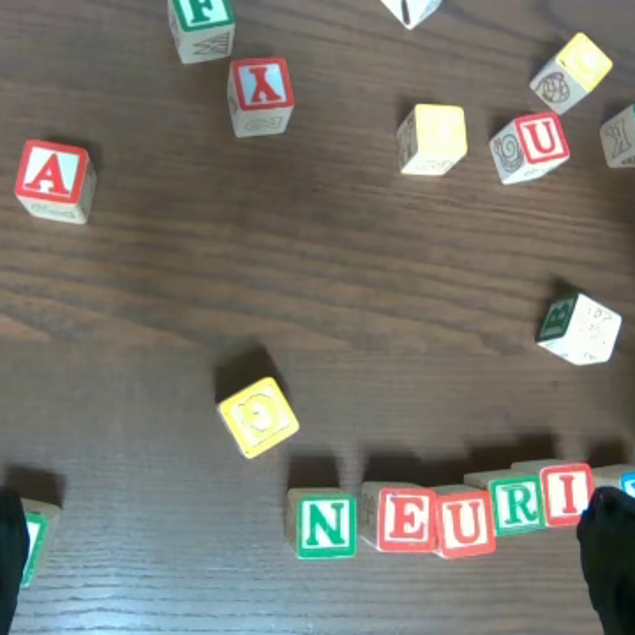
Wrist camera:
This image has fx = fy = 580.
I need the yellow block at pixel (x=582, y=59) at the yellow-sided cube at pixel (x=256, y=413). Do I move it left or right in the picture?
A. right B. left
B.
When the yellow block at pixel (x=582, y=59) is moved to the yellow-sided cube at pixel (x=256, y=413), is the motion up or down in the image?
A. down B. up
A.
